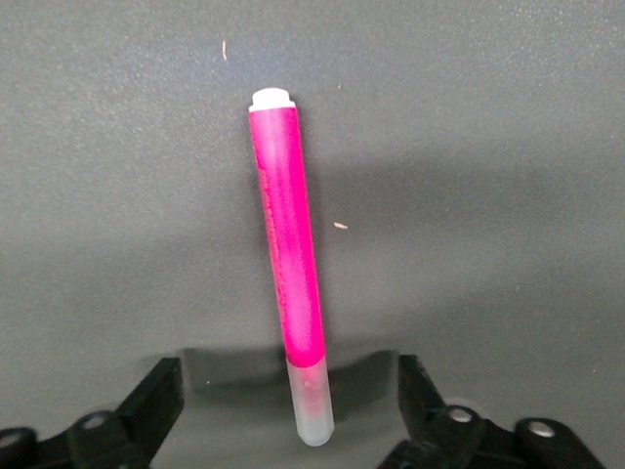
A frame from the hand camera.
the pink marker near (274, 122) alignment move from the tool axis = left: 0 cm, then up: 10 cm
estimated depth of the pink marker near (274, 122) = 12 cm
